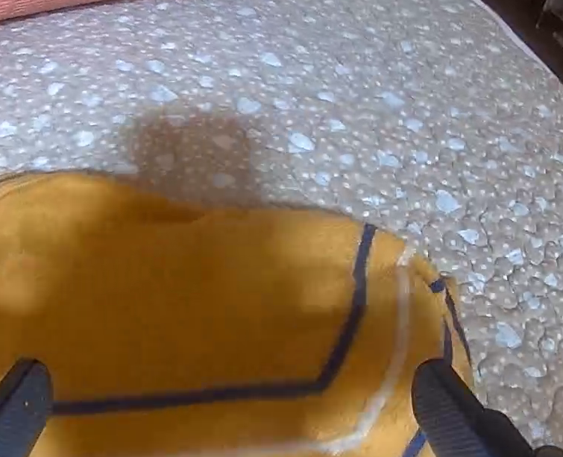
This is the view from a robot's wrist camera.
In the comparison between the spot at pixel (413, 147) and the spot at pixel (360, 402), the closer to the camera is the spot at pixel (360, 402).
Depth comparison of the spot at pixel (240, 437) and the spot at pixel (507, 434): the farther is the spot at pixel (240, 437).
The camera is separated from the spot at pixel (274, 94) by thirteen inches.
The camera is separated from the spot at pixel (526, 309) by ten inches.
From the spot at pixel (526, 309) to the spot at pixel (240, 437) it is eight inches.
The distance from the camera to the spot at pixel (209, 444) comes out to five inches.
